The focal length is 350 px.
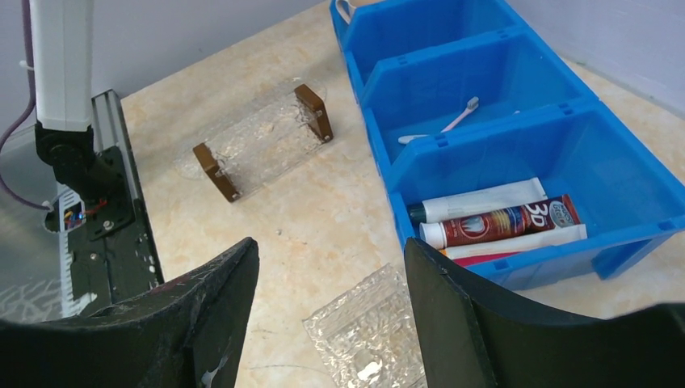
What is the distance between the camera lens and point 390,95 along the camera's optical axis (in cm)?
48.8

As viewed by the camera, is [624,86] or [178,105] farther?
[178,105]

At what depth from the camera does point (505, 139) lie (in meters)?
0.371

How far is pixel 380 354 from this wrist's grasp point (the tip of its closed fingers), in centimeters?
26.4

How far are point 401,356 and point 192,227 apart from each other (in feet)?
1.112

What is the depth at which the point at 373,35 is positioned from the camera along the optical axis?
573mm

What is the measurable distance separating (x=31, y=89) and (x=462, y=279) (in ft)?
1.932

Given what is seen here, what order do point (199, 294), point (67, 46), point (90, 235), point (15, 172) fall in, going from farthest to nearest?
point (15, 172) > point (90, 235) > point (67, 46) > point (199, 294)

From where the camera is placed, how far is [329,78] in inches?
25.52

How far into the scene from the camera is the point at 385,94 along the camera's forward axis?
48.4cm

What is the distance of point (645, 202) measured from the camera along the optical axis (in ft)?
1.040

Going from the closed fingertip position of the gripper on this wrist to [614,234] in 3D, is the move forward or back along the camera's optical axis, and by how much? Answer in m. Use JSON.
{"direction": "forward", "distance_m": 0.133}

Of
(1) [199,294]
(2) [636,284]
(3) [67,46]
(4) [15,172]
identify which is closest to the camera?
(1) [199,294]

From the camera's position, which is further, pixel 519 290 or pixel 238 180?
pixel 238 180

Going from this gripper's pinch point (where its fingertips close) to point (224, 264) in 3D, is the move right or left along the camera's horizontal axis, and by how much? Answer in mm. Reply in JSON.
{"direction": "left", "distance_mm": 32}

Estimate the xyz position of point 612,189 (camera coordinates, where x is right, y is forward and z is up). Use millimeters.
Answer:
(276, 353, 7)

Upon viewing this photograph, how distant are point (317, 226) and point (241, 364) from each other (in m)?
0.186

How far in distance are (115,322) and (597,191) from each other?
1.467 ft

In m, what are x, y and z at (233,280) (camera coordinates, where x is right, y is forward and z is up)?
(-0.035, 0.111, -0.027)

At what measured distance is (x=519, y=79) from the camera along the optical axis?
47.8 centimetres

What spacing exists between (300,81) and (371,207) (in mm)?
321

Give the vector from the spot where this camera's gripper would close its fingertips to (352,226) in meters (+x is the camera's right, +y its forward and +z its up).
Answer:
(0.017, 0.311, -0.019)

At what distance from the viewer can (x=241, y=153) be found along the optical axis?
54.1 centimetres

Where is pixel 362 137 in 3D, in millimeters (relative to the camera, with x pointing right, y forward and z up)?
(30, 548, 93)

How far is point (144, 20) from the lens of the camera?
0.715 meters

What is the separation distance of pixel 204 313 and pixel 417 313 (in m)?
0.075
